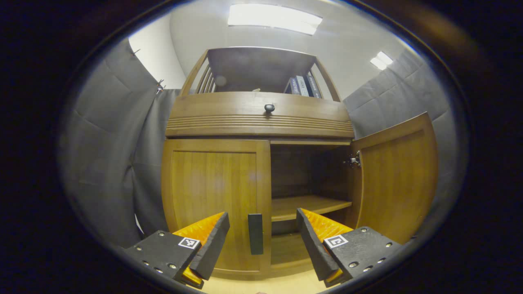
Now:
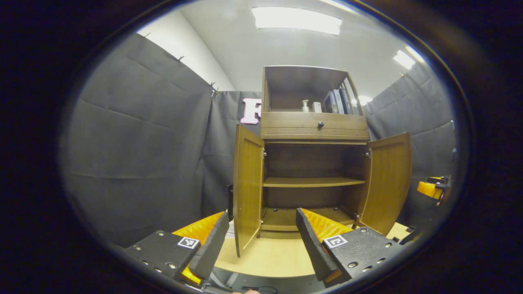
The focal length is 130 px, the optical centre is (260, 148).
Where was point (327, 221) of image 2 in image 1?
on the gripper
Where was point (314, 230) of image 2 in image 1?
on the gripper
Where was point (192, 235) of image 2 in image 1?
on the gripper
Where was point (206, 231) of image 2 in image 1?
on the gripper
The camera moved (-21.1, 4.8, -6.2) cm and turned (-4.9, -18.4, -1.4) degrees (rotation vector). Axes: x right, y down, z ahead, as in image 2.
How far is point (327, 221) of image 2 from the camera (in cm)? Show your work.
Match in image 1: it moves with the camera, so can't triangulate
Depth ≈ 8.4 cm
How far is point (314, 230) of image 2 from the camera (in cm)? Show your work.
Match in image 1: it moves with the camera, so can't triangulate
Depth ≈ 7.5 cm
